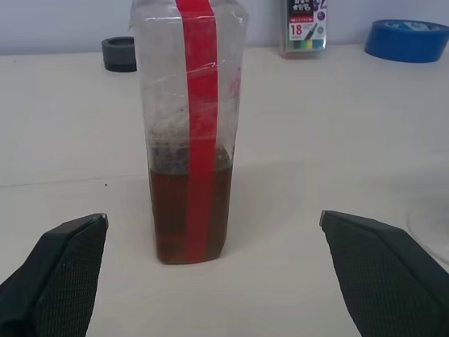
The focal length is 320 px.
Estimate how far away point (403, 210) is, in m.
0.23
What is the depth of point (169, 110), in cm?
14.1
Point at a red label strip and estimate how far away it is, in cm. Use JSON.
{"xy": [199, 89], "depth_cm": 13.6}
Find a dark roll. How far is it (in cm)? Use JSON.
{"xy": [118, 56], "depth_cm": 43.3}
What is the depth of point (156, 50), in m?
0.13
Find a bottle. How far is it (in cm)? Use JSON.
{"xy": [189, 129], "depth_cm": 14.5}
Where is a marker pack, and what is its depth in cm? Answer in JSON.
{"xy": [305, 26], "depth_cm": 49.7}
